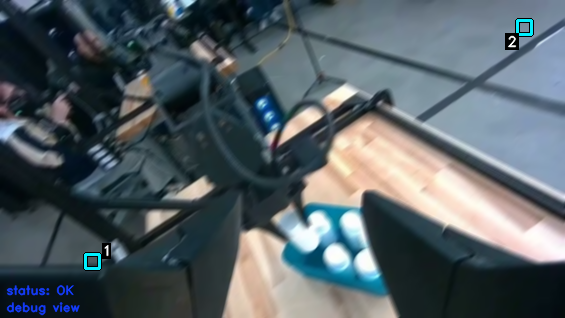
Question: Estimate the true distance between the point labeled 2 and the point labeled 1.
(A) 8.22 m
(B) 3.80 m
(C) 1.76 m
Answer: B

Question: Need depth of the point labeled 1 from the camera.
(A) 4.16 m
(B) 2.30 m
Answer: B

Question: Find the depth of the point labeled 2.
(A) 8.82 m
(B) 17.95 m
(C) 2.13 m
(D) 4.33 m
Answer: C

